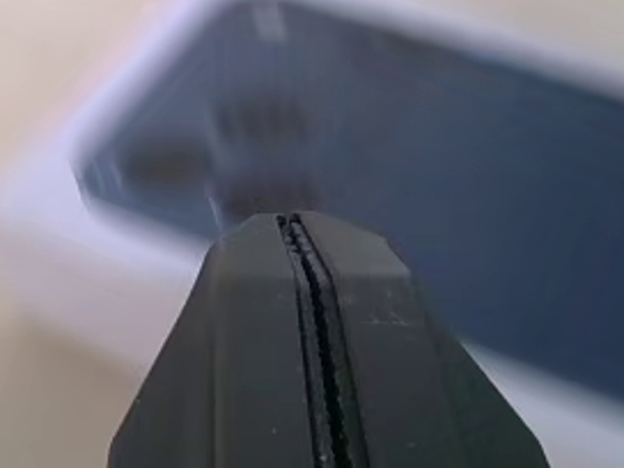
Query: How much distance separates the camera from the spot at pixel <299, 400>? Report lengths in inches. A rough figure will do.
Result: ~3in
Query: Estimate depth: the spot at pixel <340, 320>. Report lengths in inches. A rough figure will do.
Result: ~3in
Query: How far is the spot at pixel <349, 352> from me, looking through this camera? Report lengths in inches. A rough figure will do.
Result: ~3in
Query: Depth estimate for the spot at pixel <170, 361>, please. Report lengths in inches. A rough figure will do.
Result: ~3in
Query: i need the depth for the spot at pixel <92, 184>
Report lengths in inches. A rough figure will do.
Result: ~5in
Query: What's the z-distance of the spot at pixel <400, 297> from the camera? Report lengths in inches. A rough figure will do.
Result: ~3in
